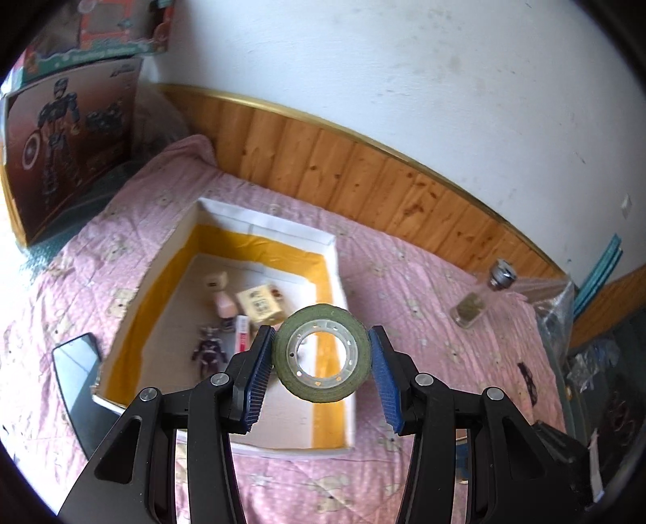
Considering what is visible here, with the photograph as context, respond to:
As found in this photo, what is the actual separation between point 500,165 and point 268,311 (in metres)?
0.690

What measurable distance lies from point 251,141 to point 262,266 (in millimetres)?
379

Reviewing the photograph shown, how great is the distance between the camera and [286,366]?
0.109 meters

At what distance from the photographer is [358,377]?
0.107 meters

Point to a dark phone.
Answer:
(77,371)

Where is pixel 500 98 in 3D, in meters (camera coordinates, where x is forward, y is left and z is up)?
(0.397, -0.464, 0.433)

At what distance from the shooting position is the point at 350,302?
1.519 feet

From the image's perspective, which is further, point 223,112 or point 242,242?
point 223,112

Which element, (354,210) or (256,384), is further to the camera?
(354,210)

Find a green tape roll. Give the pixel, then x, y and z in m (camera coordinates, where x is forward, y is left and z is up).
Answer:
(322, 354), at (0.311, -0.004, -0.113)

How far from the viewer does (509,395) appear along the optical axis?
1.347 feet

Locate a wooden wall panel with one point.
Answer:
(363,173)

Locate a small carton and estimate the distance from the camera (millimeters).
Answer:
[261, 304], 355 millimeters

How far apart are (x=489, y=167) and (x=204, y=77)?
810 millimetres

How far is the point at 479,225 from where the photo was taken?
2.093ft

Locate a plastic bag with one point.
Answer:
[561, 315]

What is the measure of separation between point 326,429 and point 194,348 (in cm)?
19.8

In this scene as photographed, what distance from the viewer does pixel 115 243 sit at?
346 mm

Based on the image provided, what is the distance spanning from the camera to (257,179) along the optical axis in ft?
2.144

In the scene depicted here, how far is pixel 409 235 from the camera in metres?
0.702

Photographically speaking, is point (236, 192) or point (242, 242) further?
point (236, 192)

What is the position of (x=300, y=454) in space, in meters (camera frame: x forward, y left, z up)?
(0.152, 0.014, -0.144)
